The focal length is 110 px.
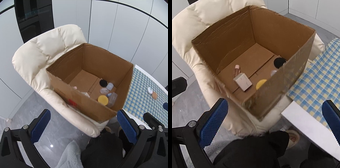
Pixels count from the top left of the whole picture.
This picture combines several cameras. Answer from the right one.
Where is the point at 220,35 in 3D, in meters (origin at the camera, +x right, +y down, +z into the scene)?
(-0.145, -0.182, 0.409)

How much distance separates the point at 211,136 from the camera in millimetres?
83

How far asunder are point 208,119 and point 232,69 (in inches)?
17.57

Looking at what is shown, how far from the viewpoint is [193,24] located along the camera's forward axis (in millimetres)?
404

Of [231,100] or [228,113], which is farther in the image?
[231,100]

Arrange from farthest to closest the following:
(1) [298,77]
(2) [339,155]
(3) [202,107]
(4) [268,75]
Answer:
(3) [202,107], (4) [268,75], (1) [298,77], (2) [339,155]

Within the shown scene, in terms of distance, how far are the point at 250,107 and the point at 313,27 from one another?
1.33 meters

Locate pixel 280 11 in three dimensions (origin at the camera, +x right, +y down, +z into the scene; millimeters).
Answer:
(299, -937, 1244)

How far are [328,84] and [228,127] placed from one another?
0.37 metres

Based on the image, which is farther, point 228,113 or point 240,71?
point 240,71

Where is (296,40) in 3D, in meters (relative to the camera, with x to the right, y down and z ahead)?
(0.135, -0.143, 0.346)

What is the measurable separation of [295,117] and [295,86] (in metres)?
0.12

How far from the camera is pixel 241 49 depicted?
1.751 ft

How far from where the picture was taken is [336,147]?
0.855ft

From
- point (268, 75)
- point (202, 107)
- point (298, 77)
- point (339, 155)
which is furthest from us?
point (202, 107)

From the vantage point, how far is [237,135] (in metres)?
0.31

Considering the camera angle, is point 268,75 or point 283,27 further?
point 268,75

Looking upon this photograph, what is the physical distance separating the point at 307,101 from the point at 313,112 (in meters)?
0.05

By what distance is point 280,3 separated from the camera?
3.749ft

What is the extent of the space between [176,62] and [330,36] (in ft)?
5.25

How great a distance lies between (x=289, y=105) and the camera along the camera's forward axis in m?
0.36

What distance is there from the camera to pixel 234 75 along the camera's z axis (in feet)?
1.61

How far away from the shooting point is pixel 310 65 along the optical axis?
15.71 inches
